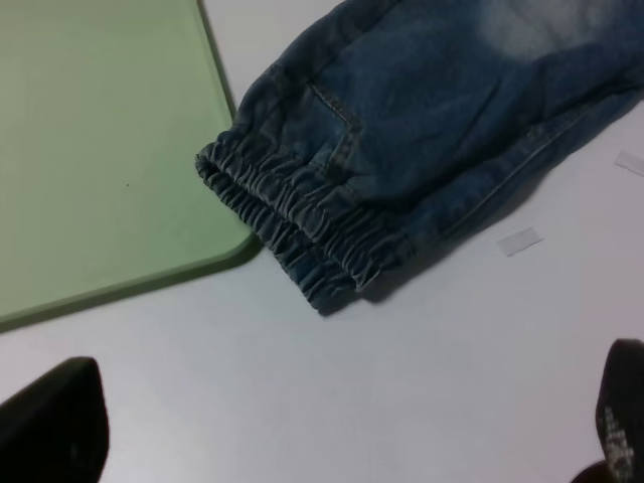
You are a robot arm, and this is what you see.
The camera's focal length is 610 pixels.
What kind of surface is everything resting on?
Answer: Everything is on a plain, pale whitish surface.
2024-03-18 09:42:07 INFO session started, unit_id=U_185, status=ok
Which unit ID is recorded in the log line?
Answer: The unit ID is U_185.
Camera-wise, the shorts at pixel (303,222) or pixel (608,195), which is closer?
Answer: The shorts at pixel (303,222).
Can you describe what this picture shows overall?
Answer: A dark blue garment with a gathered elastic waistband lies partly over the edge of a flat green panel with rounded corners. Dark, blurry shapes that are probably parts of the gripper show in the lower corners.
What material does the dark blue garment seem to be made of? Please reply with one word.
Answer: Denim
